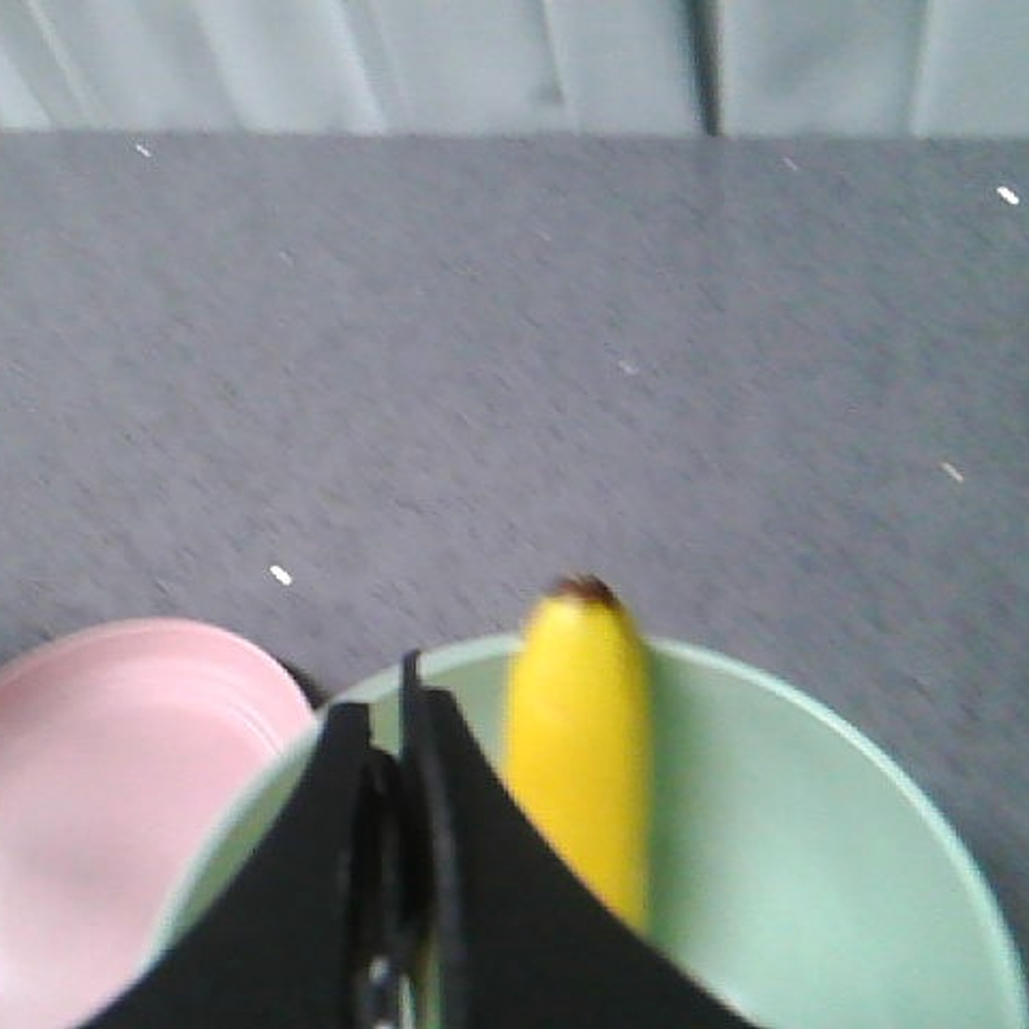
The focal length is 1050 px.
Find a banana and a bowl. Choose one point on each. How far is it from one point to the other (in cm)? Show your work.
Banana: pixel (579, 744), depth ≈ 26.6 cm
Bowl: pixel (822, 899), depth ≈ 28.6 cm
Gap across the image ≈ 8.2 cm
Depth gap = 28.6 - 26.6 = 2.0 cm
Straight-line distance = √(gap across the image² + depth gap²) = √(8.2² + 2.0²) = 8.4 cm
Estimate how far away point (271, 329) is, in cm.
61.2
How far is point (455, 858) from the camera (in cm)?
8.1
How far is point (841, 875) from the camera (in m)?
0.28
